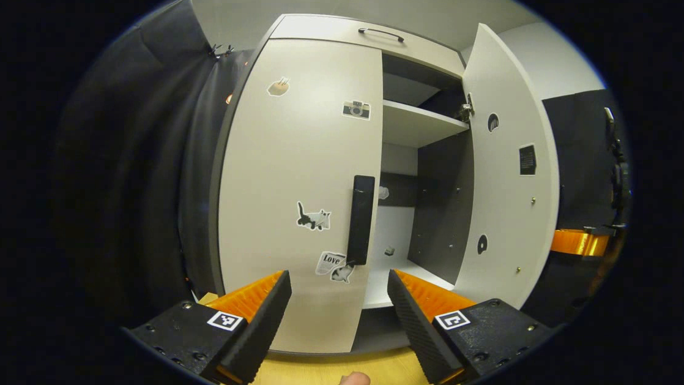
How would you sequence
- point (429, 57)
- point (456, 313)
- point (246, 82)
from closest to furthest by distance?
1. point (456, 313)
2. point (246, 82)
3. point (429, 57)

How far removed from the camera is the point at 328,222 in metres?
0.28

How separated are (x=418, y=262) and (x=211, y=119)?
38.27 inches

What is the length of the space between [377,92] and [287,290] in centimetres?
34.4

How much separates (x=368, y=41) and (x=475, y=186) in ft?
1.45

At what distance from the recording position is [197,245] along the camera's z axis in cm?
60.9

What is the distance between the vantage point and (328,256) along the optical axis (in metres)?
0.28

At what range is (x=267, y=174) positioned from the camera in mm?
266

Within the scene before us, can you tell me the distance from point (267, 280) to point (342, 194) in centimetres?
18.4

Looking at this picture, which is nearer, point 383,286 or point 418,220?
point 383,286

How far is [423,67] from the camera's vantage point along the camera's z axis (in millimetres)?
344

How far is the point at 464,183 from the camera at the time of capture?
42.7cm

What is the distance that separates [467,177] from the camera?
416 millimetres

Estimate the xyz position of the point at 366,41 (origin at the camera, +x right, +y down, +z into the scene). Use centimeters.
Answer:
(5.4, -36.1, 29.5)

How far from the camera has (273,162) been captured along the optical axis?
26.8 centimetres

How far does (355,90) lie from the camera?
288 mm

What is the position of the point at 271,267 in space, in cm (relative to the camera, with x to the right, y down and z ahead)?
(-10.8, 13.2, 26.9)

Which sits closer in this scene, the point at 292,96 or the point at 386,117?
the point at 292,96

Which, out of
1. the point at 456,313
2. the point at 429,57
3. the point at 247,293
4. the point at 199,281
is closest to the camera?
the point at 456,313

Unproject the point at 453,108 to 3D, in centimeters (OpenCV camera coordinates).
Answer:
(32.1, -27.2, 44.8)

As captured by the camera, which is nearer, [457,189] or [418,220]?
[457,189]

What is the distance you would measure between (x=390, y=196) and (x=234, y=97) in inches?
21.42

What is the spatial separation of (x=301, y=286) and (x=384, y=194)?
43.5 cm
